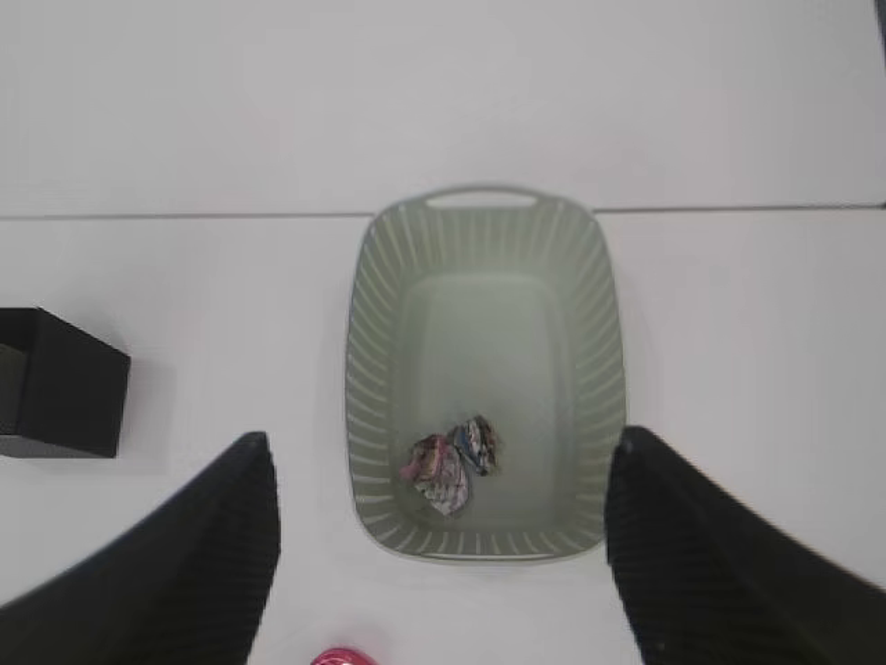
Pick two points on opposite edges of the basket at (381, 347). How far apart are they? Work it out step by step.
True size ≈ 16.4 cm
Opposite edges: (345, 373), (623, 373)
Size in the image = 623 - 345 = 278 px
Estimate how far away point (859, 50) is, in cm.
57.0
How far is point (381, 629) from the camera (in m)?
0.443
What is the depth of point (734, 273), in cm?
51.2
